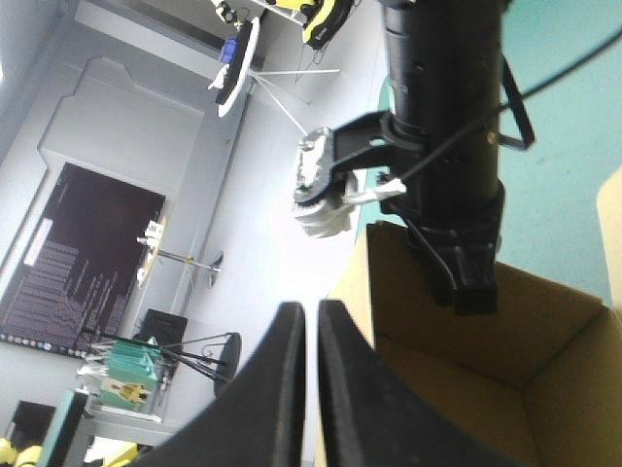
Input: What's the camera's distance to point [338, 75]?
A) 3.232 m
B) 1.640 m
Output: A
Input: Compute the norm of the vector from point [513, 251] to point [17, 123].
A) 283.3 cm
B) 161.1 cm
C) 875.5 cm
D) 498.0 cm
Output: D
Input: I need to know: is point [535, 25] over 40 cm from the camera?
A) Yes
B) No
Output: A
